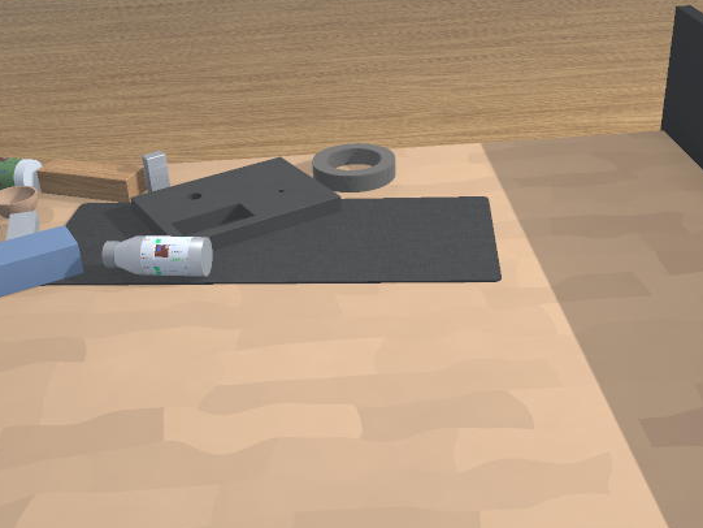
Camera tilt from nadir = 61 deg
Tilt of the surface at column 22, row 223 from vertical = 90 deg
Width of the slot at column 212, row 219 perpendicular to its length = 4.4 centimeters
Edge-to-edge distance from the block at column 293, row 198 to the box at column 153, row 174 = 3.5 centimeters
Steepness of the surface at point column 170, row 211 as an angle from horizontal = 0 deg
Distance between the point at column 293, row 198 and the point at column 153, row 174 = 20.5 centimeters
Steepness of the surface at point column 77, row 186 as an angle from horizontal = 90 deg
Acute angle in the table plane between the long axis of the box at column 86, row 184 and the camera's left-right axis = 19 deg
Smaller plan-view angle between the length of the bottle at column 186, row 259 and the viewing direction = 81 deg
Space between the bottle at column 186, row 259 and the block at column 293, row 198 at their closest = 0.6 centimeters
